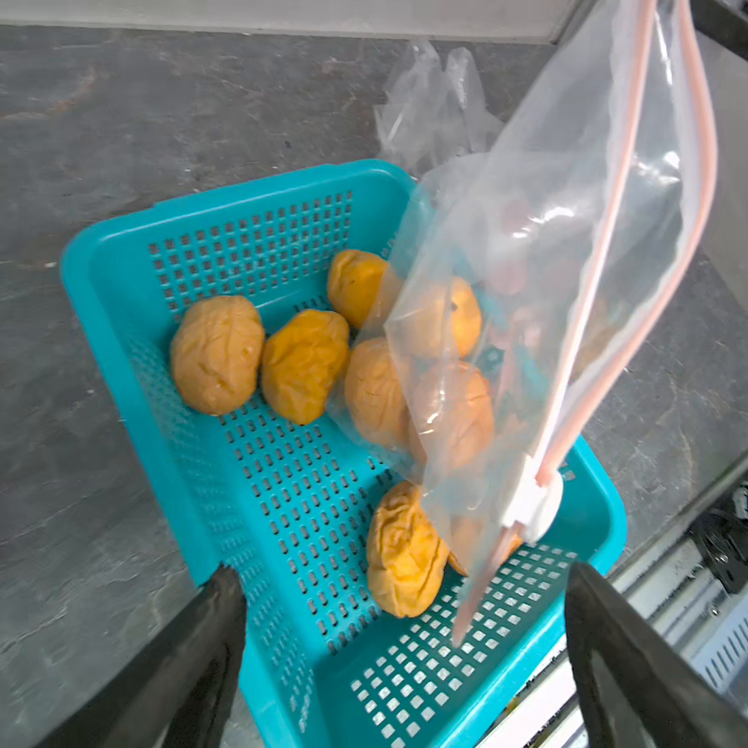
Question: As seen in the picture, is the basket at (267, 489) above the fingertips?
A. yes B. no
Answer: A

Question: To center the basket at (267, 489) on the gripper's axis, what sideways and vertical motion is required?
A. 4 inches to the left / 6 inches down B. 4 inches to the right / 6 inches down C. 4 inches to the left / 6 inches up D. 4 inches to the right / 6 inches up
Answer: A

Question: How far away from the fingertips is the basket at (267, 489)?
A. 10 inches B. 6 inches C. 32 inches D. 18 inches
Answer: A

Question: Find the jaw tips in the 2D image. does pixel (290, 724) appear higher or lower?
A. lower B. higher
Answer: A

